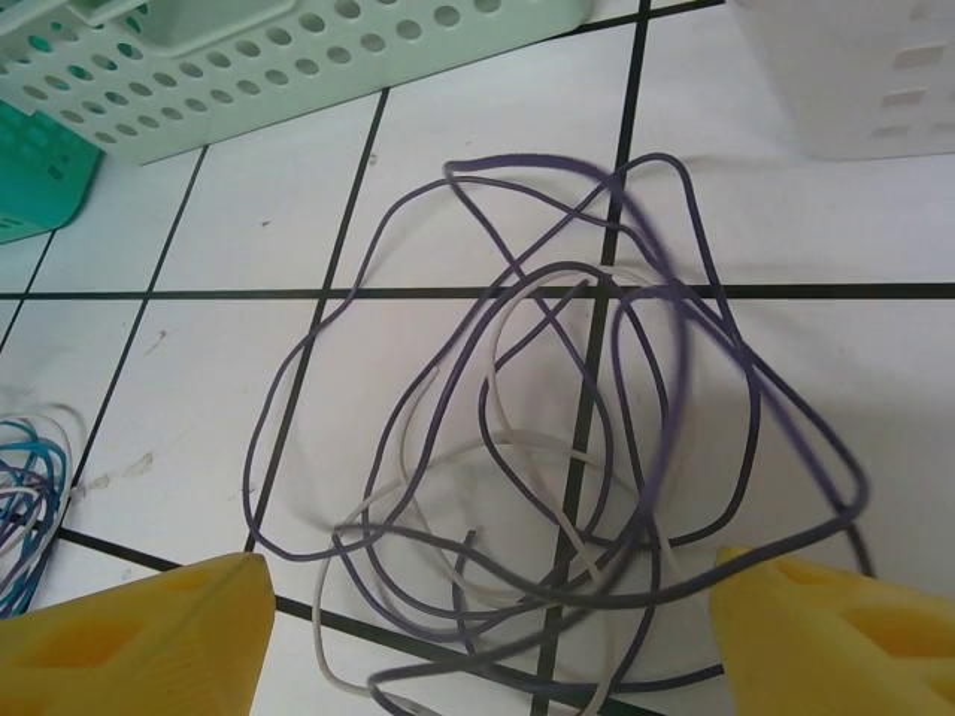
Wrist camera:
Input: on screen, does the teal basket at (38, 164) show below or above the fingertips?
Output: above
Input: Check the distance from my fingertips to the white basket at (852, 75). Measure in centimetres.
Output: 12.0 centimetres
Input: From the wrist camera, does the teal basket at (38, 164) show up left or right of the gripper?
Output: left
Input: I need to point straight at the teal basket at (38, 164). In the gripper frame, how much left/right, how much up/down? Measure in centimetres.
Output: 21.1 centimetres to the left, 3.4 centimetres up
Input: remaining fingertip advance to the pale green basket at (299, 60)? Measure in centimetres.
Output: 17.8 centimetres
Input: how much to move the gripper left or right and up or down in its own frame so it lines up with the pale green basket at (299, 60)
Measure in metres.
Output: 0.069 metres to the left, 0.076 metres up
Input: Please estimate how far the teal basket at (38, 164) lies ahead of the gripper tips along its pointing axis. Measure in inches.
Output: 8.7 inches
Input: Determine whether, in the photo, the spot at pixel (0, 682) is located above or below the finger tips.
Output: below
